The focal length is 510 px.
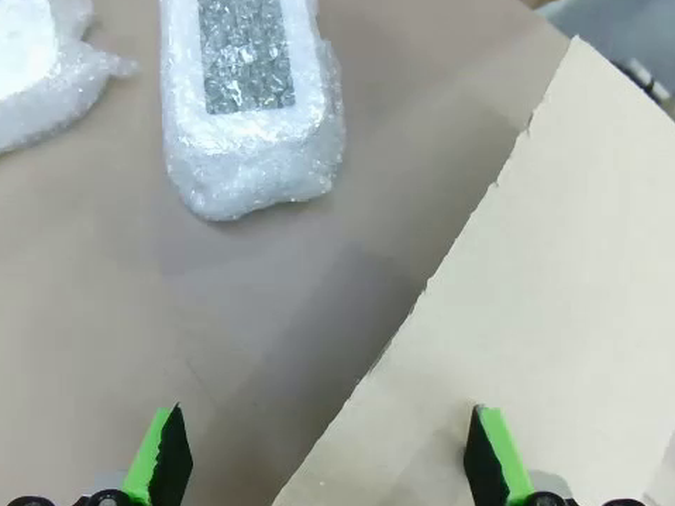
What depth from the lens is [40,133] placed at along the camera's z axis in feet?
0.79

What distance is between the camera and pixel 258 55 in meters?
0.23

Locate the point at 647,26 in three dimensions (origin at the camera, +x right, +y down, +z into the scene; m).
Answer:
(0.957, -0.693, 1.249)

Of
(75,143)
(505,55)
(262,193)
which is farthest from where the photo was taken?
(505,55)

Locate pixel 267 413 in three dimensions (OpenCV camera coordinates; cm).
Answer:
(-3.4, 7.9, 24.1)

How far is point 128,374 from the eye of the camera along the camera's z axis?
23.3cm

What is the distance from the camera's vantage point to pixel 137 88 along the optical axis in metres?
0.27

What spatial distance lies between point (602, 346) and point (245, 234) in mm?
176

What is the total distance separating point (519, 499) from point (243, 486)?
0.17 meters

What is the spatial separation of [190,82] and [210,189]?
0.167 ft

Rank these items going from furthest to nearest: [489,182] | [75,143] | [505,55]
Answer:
1. [505,55]
2. [489,182]
3. [75,143]

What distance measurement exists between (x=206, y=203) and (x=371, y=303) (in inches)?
3.83

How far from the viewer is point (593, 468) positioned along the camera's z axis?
147 mm

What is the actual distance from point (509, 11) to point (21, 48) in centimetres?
31.1

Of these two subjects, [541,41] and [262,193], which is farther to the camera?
[541,41]

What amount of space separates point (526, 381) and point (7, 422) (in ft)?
0.80

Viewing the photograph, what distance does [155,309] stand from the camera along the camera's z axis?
0.24 metres

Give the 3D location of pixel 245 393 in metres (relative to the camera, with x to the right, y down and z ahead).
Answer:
(-0.045, 0.069, 0.242)

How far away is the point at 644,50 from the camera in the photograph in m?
1.24

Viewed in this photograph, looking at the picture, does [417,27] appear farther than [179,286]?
Yes

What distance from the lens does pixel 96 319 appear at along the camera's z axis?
0.24m

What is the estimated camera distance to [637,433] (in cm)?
15.4

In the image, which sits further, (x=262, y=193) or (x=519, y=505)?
(x=262, y=193)
